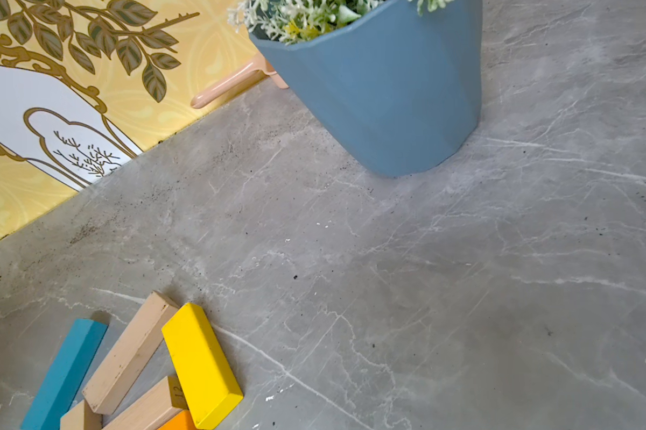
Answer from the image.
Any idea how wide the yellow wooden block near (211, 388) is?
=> Just about 37 millimeters.
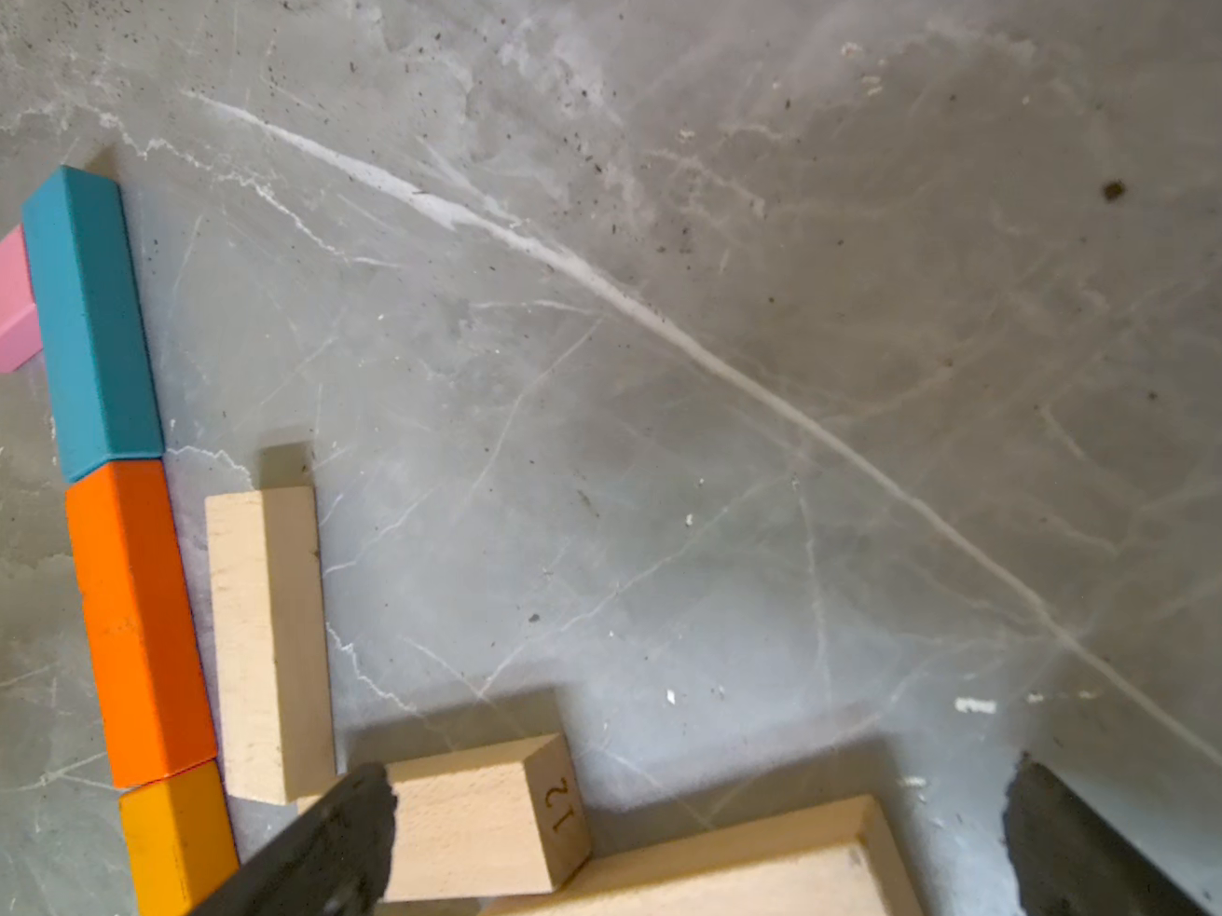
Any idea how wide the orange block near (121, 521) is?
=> Just about 32 millimeters.
